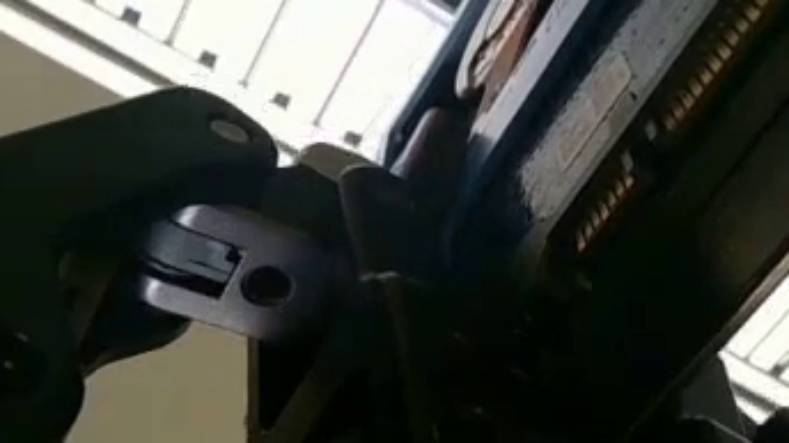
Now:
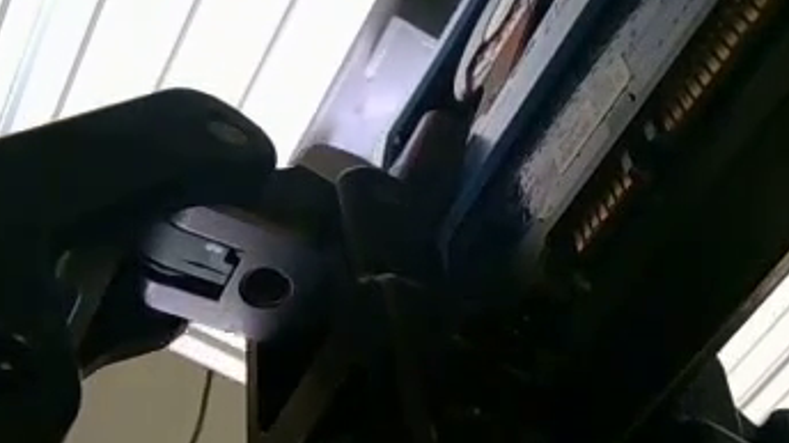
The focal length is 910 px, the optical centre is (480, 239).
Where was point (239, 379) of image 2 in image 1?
hidden
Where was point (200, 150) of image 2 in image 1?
on the gripper
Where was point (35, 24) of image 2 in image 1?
out of view
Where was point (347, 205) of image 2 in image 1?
on the gripper
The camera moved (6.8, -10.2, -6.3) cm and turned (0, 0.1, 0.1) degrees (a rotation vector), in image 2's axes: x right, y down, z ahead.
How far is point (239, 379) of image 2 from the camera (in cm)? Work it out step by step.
Match in image 1: hidden, so can't triangulate
Depth by eye: about 54.3 cm
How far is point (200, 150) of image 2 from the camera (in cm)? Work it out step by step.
Match in image 1: it moves with the camera, so can't triangulate
Depth by eye: about 10.2 cm
